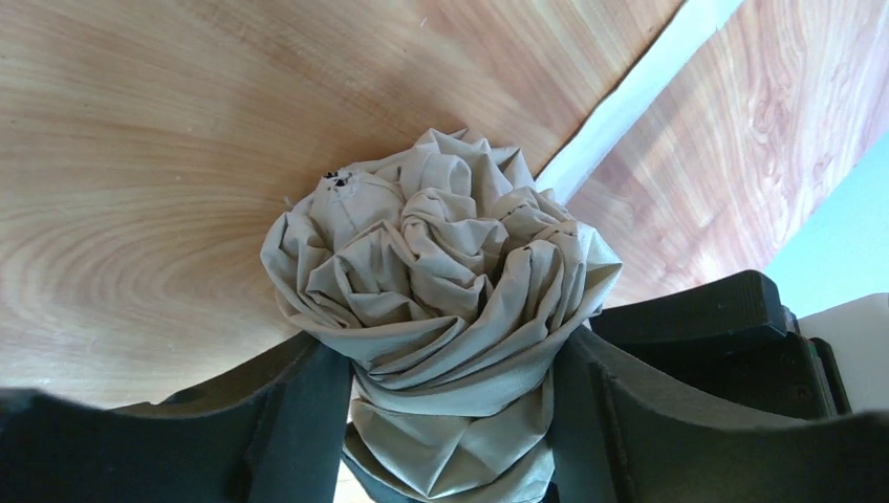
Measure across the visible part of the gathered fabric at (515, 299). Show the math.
Real size ≈ 7.2 cm
Edges: (355, 371), (615, 255)
Size in pixels = √((615 - 355)² + (371 - 255)²) = 285 px
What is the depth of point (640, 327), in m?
0.15
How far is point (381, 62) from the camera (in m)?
0.11
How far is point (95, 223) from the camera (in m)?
0.09
